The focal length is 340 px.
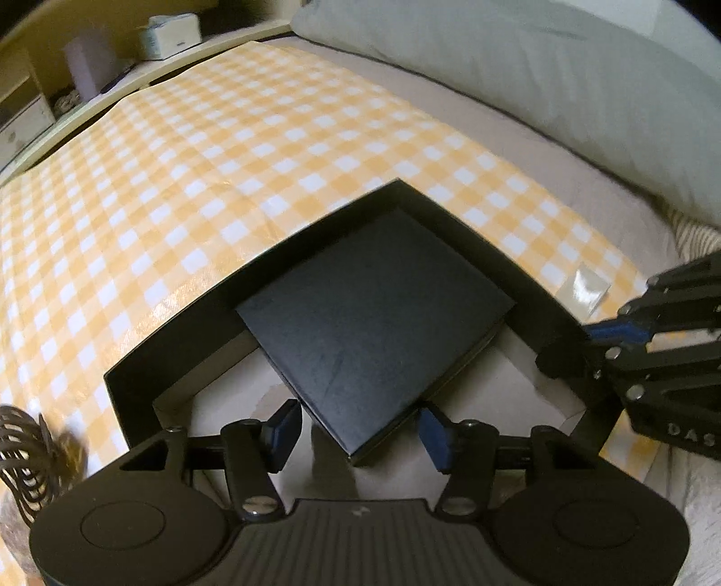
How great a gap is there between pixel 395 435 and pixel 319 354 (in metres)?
0.066

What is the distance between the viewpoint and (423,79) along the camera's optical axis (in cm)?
38.2

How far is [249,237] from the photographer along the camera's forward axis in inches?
9.38

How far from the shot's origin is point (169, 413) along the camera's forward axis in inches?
6.87

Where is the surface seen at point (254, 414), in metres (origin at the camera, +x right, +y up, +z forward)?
(-0.059, -0.049, 0.182)

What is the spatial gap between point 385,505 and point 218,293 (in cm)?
12.6

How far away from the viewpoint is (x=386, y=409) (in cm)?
13.7

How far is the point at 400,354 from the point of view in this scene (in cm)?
14.8

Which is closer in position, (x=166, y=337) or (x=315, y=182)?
(x=166, y=337)

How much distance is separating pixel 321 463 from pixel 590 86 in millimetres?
467

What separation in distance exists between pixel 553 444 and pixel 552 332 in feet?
0.285

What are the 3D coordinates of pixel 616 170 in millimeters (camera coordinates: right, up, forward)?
(317, 194, 289)

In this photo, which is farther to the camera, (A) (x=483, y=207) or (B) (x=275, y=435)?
(A) (x=483, y=207)

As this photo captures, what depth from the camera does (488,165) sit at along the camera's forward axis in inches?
11.32

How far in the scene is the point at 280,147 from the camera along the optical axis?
0.287 metres

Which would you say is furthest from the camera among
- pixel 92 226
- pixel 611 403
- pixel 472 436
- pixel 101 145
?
pixel 101 145

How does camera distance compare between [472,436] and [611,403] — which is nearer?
[472,436]

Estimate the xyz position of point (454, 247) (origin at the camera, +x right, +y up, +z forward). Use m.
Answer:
(0.052, 0.044, 0.174)

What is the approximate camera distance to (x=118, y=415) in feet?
0.391

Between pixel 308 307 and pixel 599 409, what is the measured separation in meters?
0.161

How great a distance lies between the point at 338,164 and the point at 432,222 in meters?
0.144

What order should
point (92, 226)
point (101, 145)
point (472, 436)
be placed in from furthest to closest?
point (101, 145), point (92, 226), point (472, 436)

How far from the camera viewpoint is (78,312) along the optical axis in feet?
0.686
